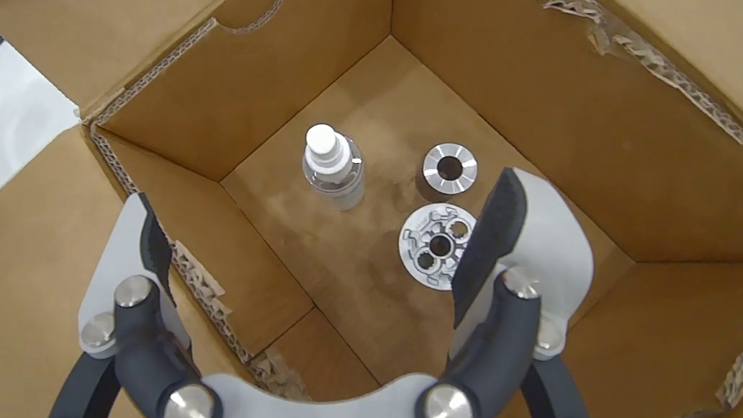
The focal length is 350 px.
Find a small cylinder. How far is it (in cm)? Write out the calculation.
Position in the image: (449, 167)
Edges: (432, 148), (457, 194)
Apparent span = sqrt((457 - 432)**2 + (194 - 148)**2) = 52 px
Real span ~ 3.7 cm
Distance = focal length * real span / apparent span = 350 * 3.7 / 52 = 24.9 cm
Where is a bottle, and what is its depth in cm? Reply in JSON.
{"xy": [334, 167], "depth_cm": 18.9}
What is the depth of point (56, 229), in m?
0.161
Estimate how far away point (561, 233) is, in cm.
7.6
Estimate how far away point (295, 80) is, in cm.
28.5
